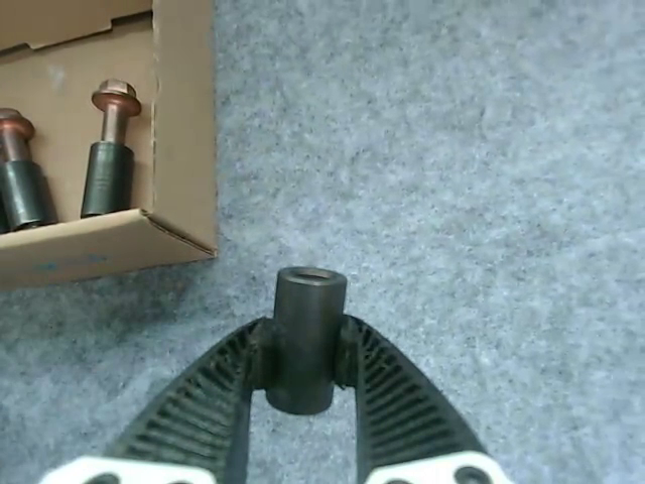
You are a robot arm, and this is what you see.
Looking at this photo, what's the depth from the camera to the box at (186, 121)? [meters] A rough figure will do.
0.18
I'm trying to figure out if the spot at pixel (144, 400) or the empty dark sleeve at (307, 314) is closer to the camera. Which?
empty dark sleeve at (307, 314)
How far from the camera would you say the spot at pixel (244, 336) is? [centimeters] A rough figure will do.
11
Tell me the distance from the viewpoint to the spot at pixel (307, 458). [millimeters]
165
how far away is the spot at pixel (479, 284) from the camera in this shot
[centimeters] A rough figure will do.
17
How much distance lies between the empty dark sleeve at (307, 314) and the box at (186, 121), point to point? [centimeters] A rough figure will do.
11
